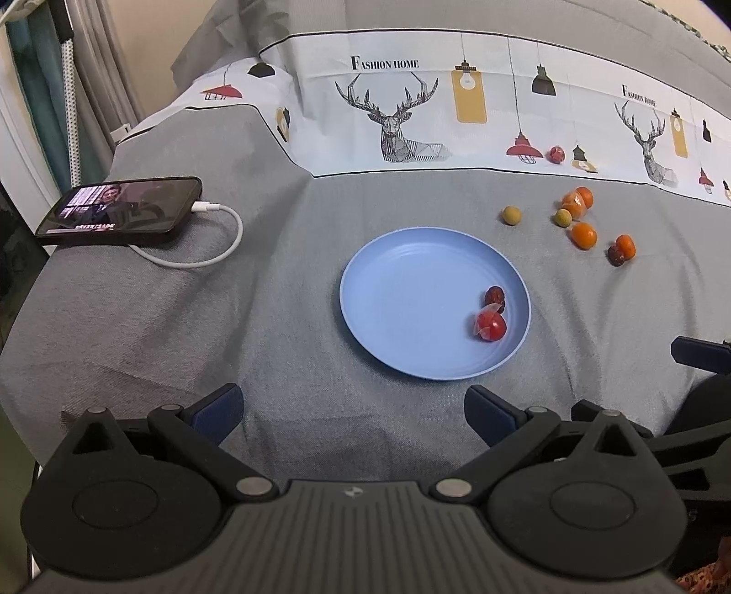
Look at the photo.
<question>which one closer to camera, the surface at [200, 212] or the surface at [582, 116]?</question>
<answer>surface at [200, 212]</answer>
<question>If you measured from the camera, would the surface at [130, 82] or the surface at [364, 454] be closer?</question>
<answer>surface at [364, 454]</answer>
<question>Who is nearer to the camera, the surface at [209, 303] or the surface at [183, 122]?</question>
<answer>surface at [209, 303]</answer>
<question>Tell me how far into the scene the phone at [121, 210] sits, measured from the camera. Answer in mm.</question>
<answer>223</answer>
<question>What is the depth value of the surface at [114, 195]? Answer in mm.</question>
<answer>235</answer>
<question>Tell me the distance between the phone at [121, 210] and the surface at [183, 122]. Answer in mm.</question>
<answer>202</answer>
